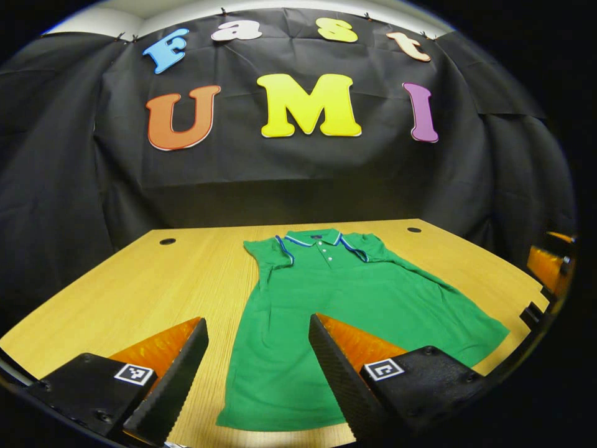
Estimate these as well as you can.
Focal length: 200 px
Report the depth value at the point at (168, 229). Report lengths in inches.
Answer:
23.3
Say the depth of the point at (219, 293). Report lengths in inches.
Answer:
11.9
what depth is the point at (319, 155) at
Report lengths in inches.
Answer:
23.4
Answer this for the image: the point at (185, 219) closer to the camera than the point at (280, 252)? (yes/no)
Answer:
no
